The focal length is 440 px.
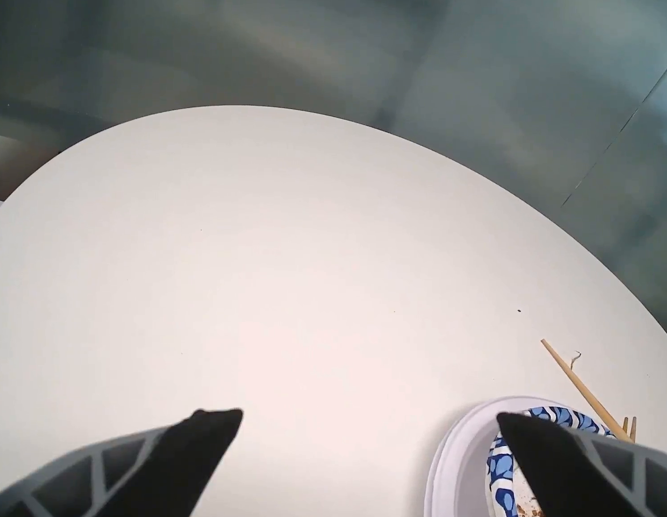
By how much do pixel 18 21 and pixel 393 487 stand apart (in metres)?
0.993

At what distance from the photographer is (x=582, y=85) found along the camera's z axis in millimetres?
811

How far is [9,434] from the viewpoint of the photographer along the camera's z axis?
0.752 ft

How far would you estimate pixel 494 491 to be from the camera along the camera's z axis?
24.3 cm

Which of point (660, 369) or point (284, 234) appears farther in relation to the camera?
point (660, 369)

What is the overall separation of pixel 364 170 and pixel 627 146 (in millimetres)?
656

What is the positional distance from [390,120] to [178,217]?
59.8 centimetres

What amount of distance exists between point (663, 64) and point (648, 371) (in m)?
0.630

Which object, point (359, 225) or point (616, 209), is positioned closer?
point (359, 225)

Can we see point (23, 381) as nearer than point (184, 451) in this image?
No

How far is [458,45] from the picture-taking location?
795mm

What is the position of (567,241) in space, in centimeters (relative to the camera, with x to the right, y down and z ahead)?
(42.5, -3.7, 75.6)

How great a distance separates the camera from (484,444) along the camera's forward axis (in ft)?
1.042

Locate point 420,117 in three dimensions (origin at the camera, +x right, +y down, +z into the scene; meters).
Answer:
(0.175, -0.290, 0.891)

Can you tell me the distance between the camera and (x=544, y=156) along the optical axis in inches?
36.09

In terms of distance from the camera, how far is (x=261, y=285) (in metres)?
0.393

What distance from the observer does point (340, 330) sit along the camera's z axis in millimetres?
386

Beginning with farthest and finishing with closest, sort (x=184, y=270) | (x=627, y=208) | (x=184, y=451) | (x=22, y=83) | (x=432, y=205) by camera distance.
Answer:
(x=627, y=208), (x=22, y=83), (x=432, y=205), (x=184, y=270), (x=184, y=451)

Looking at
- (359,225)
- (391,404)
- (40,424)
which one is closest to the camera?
(40,424)

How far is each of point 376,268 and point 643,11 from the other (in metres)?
0.740

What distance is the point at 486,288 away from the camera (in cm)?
52.6

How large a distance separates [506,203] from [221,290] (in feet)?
1.912

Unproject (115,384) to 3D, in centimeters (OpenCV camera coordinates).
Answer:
(-14.4, 8.0, 27.7)
